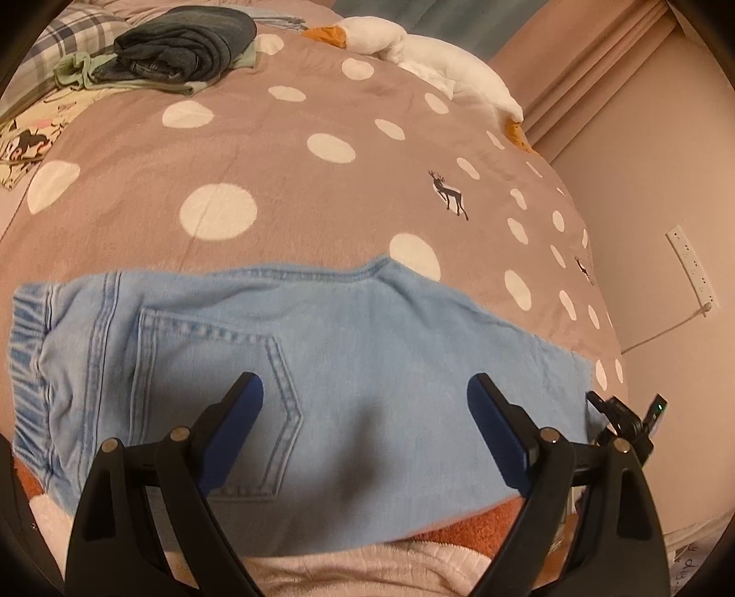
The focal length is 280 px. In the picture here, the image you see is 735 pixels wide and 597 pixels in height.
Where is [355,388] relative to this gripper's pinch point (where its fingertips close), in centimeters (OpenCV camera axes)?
(-0.8, 2.4, 5.3)

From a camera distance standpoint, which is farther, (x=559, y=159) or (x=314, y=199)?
(x=559, y=159)

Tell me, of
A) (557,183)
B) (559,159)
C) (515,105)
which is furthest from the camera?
(559,159)

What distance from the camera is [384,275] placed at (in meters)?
0.244

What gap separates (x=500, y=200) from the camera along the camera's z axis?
548 millimetres

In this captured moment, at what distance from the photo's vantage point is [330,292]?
0.208 m

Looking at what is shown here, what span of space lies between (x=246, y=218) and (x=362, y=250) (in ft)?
0.364

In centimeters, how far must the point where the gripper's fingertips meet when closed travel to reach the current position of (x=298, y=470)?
7.3

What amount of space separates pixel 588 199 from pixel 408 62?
123.8 cm

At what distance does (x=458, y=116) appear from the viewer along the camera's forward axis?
548mm

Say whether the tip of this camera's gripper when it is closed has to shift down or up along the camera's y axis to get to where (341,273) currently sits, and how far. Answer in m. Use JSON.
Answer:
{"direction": "up", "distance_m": 0.057}

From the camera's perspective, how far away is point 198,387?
12.9 centimetres

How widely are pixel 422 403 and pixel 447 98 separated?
70.3 centimetres

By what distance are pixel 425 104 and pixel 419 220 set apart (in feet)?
1.231

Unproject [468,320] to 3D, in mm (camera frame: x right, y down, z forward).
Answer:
(96, 19, 259)

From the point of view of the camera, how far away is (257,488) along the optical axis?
0.117 m

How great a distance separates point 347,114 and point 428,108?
0.719ft

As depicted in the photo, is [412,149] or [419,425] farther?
[412,149]

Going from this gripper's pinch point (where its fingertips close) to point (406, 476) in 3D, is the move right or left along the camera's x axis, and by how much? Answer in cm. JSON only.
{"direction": "right", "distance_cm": 2.7}

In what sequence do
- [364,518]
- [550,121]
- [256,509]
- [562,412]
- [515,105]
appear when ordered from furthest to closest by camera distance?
[550,121]
[515,105]
[562,412]
[364,518]
[256,509]

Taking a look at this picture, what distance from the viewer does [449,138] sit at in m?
0.544

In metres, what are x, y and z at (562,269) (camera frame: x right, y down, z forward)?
(0.471, -0.075, 0.567)

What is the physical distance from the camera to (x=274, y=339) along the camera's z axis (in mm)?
167

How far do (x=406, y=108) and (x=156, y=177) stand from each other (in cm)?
50.7

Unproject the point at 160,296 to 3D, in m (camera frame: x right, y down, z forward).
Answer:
(-0.108, -0.002, 0.118)

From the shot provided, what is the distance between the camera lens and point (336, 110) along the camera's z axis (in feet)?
1.326

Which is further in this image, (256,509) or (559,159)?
(559,159)
